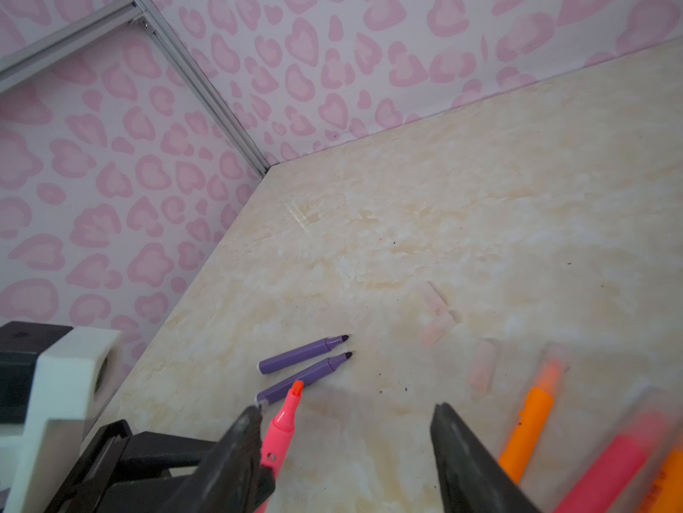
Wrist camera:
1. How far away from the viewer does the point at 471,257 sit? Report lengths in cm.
30.8 centimeters or so.
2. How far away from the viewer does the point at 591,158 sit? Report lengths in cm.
30.9 centimeters or so.
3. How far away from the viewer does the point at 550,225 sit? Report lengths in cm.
28.6 centimeters or so.
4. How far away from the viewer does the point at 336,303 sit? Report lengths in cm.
36.5 centimeters or so.
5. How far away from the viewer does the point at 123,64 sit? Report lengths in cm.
58.9 centimeters or so.
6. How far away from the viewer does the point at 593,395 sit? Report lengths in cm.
19.6 centimeters or so.
